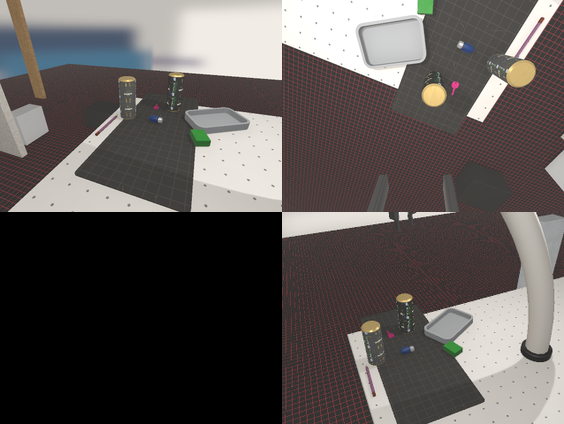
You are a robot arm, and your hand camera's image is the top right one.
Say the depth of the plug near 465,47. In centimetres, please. 38.2cm or so.
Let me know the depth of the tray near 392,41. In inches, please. The depth is 16.0in.
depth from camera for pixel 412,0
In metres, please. Depth: 0.369m.
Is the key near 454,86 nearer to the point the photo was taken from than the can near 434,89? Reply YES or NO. NO.
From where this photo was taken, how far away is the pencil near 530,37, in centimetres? Roughly 37.7cm from the viewpoint.
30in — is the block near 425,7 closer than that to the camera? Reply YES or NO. YES.
